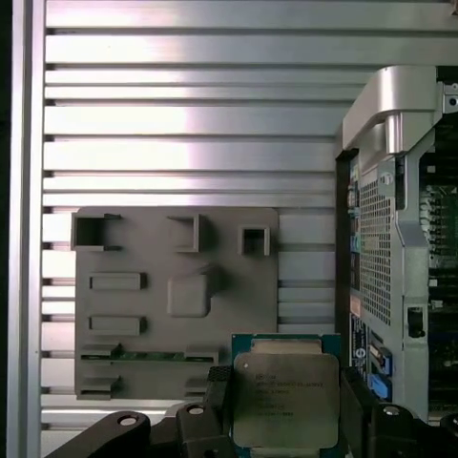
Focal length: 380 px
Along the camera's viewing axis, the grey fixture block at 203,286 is 26.9 centimetres out.
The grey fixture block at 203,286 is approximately 21.6 centimetres in width.
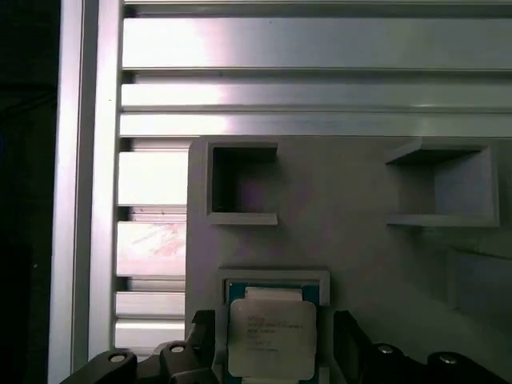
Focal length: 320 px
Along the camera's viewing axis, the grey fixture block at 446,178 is 16.0 centimetres out.
